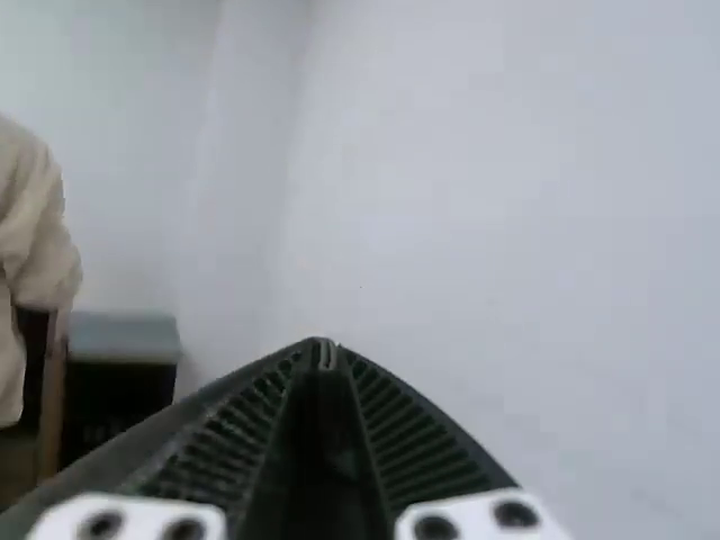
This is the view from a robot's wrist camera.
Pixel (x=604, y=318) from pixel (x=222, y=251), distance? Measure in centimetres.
81.1 centimetres
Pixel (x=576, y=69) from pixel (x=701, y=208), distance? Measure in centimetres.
18.5 centimetres
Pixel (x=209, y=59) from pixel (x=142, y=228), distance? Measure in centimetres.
39.8 centimetres
